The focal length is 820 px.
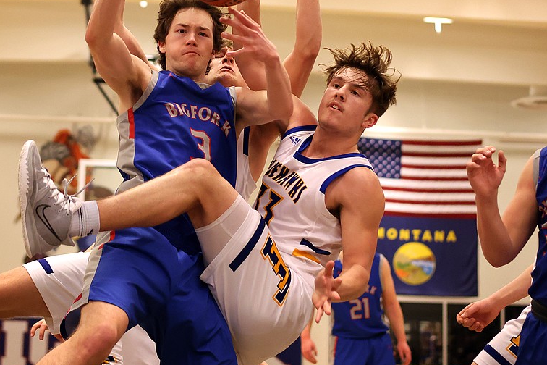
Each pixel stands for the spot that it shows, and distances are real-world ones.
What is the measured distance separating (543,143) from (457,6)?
4496 millimetres

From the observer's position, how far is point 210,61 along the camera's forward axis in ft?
13.4

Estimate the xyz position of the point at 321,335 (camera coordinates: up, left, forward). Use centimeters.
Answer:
(-241, -76, 1294)

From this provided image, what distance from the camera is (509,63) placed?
12.4 metres

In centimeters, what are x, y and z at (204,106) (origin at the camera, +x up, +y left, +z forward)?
(33, 30, 359)

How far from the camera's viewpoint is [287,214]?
3729mm

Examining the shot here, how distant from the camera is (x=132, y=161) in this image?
3426 mm

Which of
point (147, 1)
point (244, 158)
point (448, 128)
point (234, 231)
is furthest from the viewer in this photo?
point (448, 128)

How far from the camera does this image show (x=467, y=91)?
13956 millimetres

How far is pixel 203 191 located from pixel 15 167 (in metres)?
10.8

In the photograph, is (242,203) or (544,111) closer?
(242,203)

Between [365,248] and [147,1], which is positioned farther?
[147,1]

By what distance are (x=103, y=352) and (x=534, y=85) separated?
10.8 m

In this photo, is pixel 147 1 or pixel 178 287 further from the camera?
pixel 147 1

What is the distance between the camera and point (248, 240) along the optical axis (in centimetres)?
320

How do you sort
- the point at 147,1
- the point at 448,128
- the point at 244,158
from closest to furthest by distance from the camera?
the point at 244,158 < the point at 147,1 < the point at 448,128

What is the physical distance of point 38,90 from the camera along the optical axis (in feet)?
43.9

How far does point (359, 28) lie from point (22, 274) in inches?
359

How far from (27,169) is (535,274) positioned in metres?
2.08

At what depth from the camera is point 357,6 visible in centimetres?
979

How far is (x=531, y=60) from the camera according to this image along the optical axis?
12.4 m

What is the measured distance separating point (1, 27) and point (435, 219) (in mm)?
7212

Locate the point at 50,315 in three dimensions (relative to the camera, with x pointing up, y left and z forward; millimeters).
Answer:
(-591, 994, 3657)
